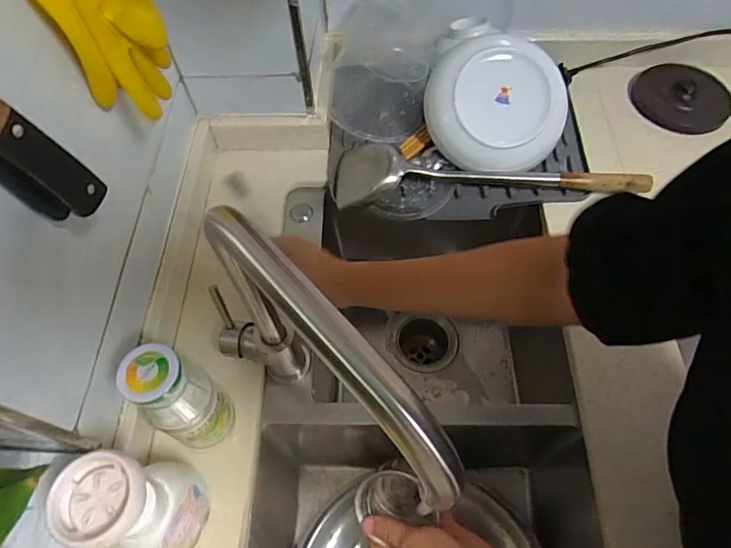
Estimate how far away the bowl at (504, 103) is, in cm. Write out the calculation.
Endpoints: (423, 103), (568, 103)
Physical span ≈ 19.7 cm
Span in the image = 568 - 423 = 145 px
Focal length ≈ 500 px
Depth = focal length * physical span / span in the image = 500 * 19.7 / 145 = 67.9 cm
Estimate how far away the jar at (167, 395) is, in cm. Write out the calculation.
Endpoints: (130, 350), (221, 441)
Physical span ≈ 11.8 cm
Span in the image = sqrt((221 - 130)^2 + (441 - 350)^2) = 129 px
Depth = focal length * physical span / span in the image = 500 * 11.8 / 129 = 45.7 cm
